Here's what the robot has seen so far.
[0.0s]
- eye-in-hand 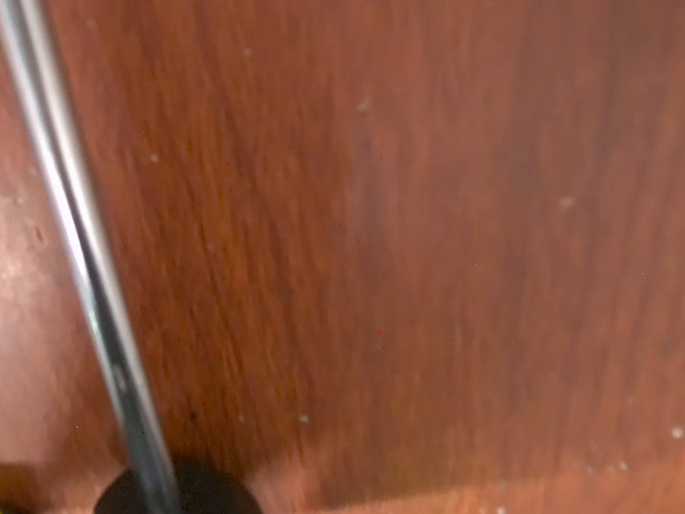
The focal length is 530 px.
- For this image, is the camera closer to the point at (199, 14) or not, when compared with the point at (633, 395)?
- Yes.
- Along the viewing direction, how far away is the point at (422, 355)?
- It's about 9.4 centimeters away.
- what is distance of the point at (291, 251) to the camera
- 7.9 centimeters, roughly.
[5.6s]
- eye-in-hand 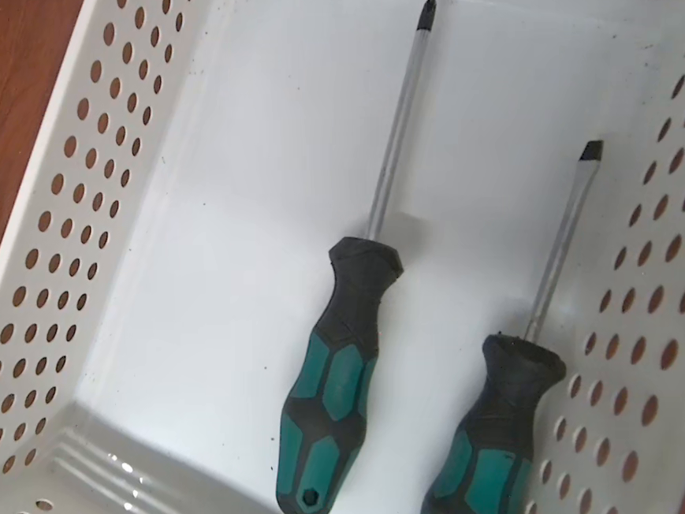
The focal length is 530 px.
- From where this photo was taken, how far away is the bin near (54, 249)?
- Estimated at 19.5 centimeters.
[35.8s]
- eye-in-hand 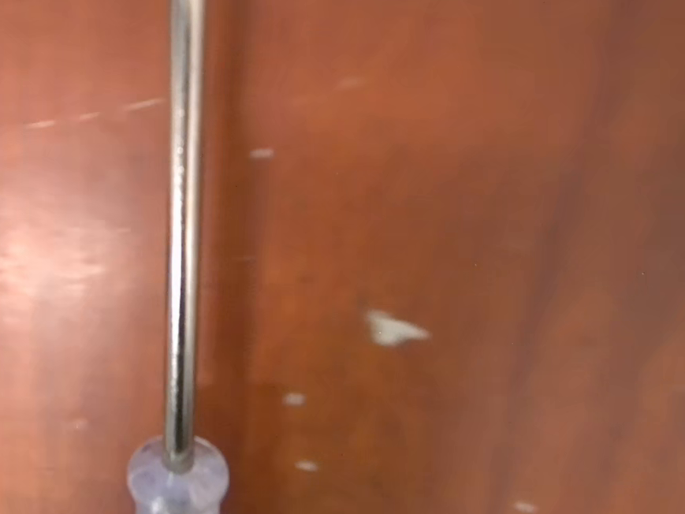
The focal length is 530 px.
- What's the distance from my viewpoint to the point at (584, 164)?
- 8.4 centimeters or so.
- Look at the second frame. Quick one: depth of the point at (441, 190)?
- It's 24.6 centimeters away.
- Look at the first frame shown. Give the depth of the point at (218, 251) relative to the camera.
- The camera is 7.5 centimeters from the point at (218, 251).
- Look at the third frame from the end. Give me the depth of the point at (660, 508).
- The depth is 12.5 centimeters.
